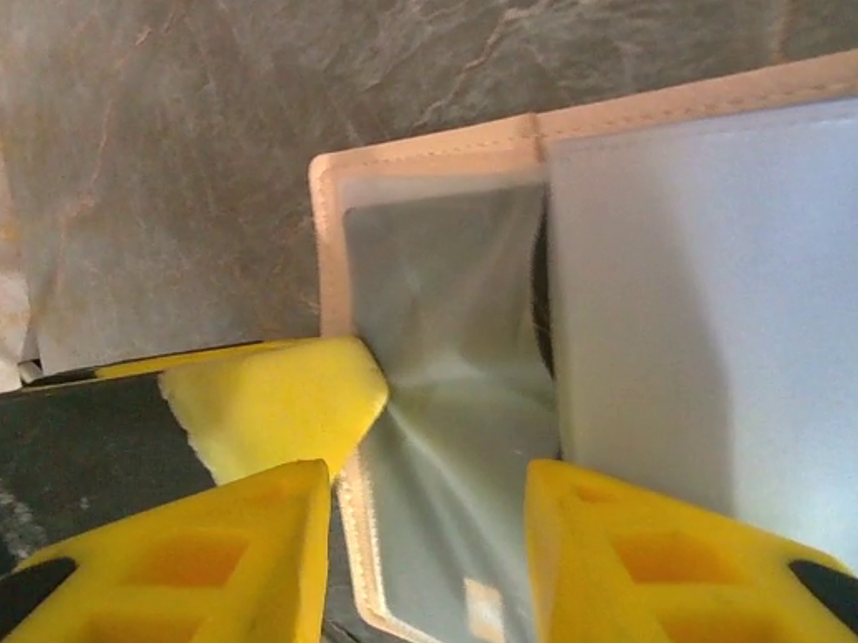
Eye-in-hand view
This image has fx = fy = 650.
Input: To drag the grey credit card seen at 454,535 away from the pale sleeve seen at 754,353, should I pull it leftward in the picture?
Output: Yes
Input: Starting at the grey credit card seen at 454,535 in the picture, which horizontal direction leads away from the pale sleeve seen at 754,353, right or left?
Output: Left
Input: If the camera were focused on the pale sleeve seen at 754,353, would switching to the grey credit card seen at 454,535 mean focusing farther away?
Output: Yes
